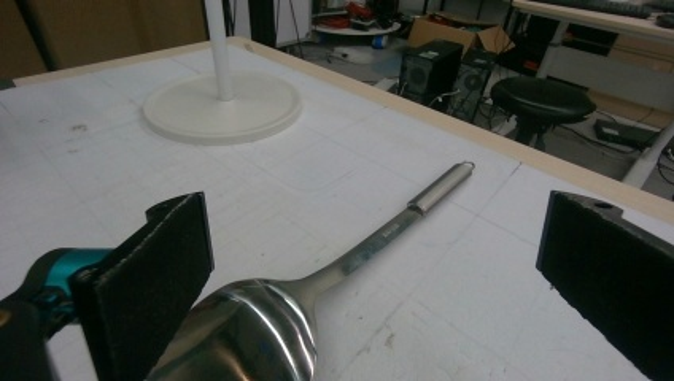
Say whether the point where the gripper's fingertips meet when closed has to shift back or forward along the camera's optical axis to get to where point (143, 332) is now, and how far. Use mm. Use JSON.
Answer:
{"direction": "back", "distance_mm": 49}

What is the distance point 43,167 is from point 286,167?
24.9cm

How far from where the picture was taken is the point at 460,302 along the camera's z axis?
0.839 ft

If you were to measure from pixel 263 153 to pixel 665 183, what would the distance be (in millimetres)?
1879

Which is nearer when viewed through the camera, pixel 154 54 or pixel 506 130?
pixel 154 54

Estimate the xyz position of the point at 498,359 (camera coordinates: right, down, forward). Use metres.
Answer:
(0.105, 0.111, 0.223)

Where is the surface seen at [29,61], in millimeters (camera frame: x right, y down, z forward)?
(-1446, -607, 1617)

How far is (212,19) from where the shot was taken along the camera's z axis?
407 mm

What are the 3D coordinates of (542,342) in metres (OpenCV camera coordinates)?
(0.141, 0.104, 0.234)

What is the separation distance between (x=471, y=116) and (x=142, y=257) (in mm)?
1871

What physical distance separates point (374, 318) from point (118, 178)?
28.7cm

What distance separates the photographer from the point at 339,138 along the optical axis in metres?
0.433

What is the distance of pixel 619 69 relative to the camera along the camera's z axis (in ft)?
4.812

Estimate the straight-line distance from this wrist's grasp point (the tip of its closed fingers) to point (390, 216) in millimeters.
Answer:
217

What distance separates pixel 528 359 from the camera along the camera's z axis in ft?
0.737

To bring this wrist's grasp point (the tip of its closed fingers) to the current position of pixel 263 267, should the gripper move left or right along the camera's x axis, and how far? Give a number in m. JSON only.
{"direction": "left", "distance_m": 0.066}

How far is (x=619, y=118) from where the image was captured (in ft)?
5.909

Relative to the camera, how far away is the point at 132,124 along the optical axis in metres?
0.432

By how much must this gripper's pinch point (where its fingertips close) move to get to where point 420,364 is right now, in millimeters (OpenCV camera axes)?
(44, 104, 106)

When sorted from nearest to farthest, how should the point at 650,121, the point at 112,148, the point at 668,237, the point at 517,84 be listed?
1. the point at 668,237
2. the point at 112,148
3. the point at 517,84
4. the point at 650,121

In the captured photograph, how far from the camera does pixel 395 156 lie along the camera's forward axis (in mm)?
408

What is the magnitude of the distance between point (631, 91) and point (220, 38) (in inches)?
69.18

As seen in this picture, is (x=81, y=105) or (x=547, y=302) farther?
(x=81, y=105)

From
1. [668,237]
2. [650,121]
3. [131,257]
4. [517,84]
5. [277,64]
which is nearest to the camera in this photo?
[131,257]

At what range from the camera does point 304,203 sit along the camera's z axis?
33.3cm

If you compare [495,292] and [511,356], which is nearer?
[511,356]

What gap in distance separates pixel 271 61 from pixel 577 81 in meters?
1.599
